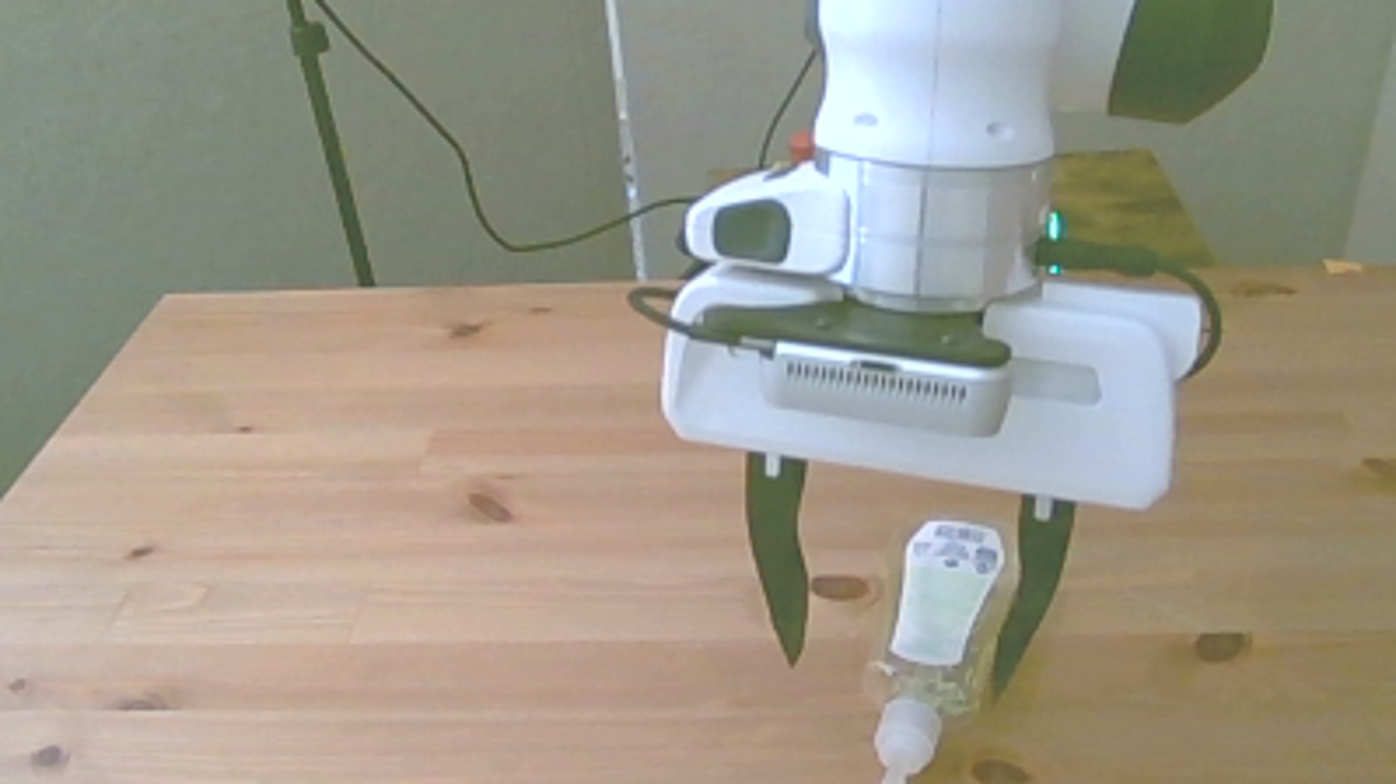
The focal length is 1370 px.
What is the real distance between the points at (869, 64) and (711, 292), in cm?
11.0
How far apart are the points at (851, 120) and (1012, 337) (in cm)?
9.9
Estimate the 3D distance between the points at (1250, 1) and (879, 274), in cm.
18.0
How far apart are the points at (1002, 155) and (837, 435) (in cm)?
12.9
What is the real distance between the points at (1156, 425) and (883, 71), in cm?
15.9
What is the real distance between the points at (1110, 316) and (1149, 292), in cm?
1.9
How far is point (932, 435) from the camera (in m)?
0.52
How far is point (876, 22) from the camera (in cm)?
45.4
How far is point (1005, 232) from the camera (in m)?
0.48
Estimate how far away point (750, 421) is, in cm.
54.3
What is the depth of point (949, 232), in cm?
47.1
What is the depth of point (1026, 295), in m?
0.50
